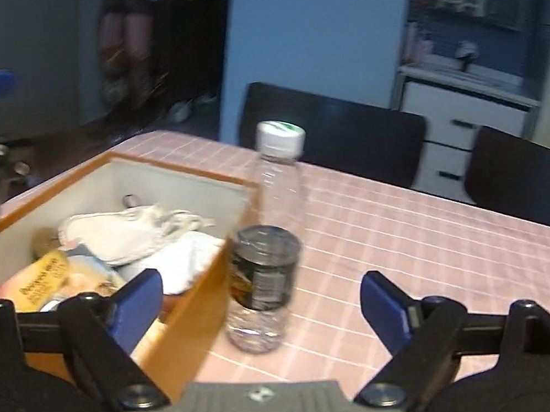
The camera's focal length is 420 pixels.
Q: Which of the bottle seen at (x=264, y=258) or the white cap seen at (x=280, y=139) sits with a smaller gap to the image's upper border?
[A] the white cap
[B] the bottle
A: [A] the white cap
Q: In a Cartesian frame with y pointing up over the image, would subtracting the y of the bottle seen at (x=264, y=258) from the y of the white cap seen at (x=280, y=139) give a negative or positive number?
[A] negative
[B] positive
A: [B] positive
